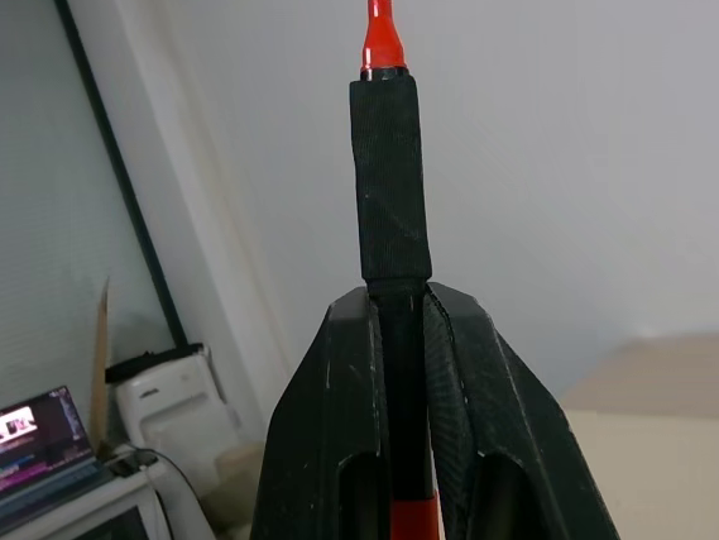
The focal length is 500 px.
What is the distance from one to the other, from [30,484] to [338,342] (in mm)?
1265

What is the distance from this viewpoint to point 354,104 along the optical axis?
3.87 inches

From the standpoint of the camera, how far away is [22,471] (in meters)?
1.043

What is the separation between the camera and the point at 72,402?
3.763 feet

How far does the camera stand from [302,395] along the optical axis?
0.069 metres

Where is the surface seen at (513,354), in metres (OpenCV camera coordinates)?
(0.023, 0.012, 0.073)

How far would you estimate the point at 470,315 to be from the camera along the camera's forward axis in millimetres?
81

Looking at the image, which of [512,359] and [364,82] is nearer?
[512,359]

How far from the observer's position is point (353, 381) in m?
0.069

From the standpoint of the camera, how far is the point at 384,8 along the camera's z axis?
10.6 centimetres

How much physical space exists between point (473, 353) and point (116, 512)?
106.1 cm

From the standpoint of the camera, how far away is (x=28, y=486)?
1.038 m

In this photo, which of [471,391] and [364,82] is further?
[364,82]

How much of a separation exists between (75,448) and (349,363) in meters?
1.278

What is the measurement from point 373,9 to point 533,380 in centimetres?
8.3

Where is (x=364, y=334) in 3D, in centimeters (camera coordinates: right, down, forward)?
(0.1, 1.0, 7.9)

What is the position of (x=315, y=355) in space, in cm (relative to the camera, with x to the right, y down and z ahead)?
(-0.7, 1.3, 7.7)

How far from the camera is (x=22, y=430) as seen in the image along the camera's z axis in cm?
107.5

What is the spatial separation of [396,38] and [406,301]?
0.183 feet

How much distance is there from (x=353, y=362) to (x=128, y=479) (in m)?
1.050
